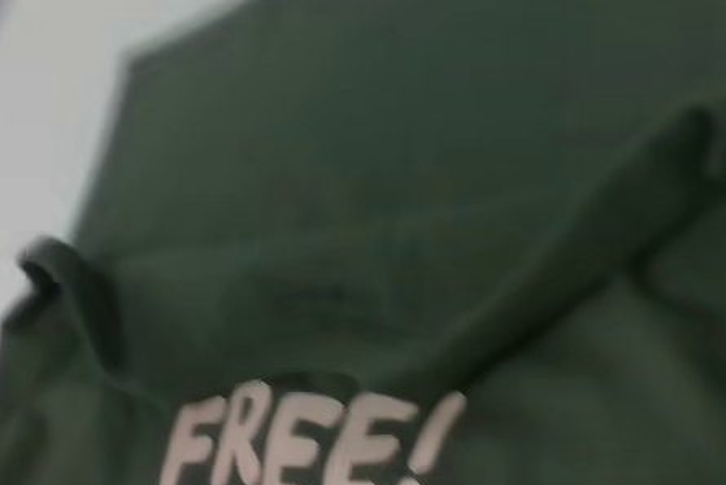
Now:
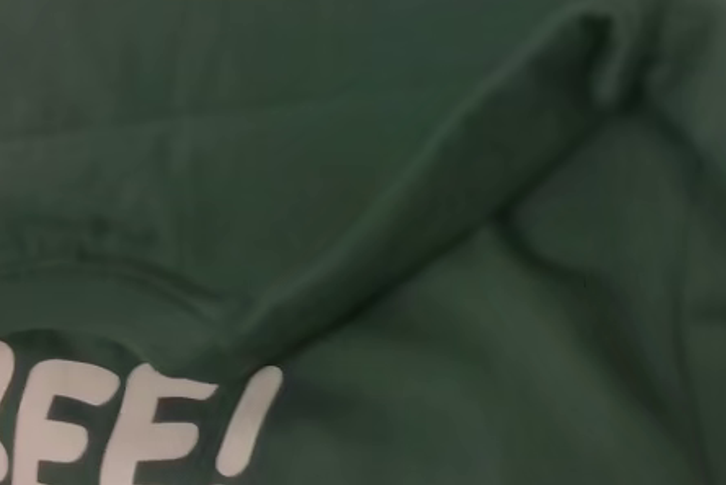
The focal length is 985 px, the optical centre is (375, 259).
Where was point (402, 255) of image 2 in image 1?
[554, 296]
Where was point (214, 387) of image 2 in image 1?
[412, 409]
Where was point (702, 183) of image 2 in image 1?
out of view
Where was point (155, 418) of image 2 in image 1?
[367, 433]
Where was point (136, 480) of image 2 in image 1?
[349, 478]
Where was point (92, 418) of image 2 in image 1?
[322, 435]
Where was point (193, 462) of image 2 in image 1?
[392, 465]
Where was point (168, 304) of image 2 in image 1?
[383, 347]
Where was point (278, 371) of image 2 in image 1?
[461, 395]
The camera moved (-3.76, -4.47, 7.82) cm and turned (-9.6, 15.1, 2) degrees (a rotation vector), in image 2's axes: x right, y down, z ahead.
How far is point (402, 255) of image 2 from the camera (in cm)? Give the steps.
In image 1: (554, 296)
Lens distortion: small
Without the rotation = (554, 296) rotated by (9.6, -15.1, -2) degrees = (290, 128)
Parallax in y = 128 - 255 = -127 px
Pixels from centre = 128 - 259 = -131 px
Depth = (focal length * move down - pixels from centre * move ahead) / parallax = (985 * (-4.47) - (-131) * 7.82) / (-127) = (-4402.95 - (-1024.42)) / (-127) = -3378.53 / (-127) = 26.6 cm
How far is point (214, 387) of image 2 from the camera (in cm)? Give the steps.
In image 1: (412, 409)
Lens distortion: small
Without the rotation = (412, 409) rotated by (9.6, -15.1, -2) degrees = (151, 247)
Parallax in y = 247 - 387 = -140 px
Pixels from centre = 247 - 259 = -12 px
Depth = (focal length * move down - pixels from centre * move ahead) / parallax = (985 * (-4.47) - (-12) * 7.82) / (-140) = (-4402.95 - (-93.84)) / (-140) = -4309.11 / (-140) = 30.8 cm
